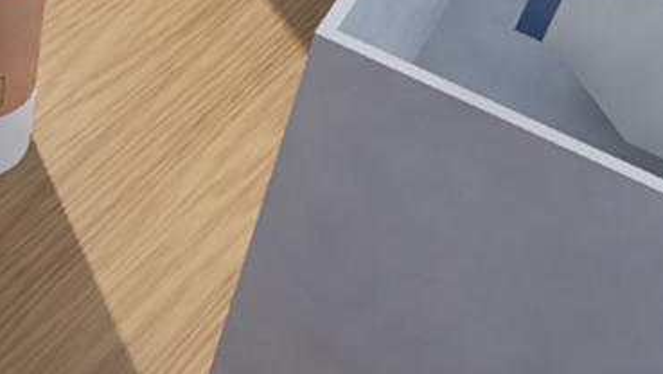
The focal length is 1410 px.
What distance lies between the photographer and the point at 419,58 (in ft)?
2.56

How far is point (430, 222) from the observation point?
1.566 feet

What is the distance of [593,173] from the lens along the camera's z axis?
438 mm

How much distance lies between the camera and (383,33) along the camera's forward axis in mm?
577

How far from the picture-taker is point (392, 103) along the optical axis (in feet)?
1.48

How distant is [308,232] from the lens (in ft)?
1.65

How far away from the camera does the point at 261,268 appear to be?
526 millimetres

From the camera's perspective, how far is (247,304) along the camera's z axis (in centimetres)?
54.3
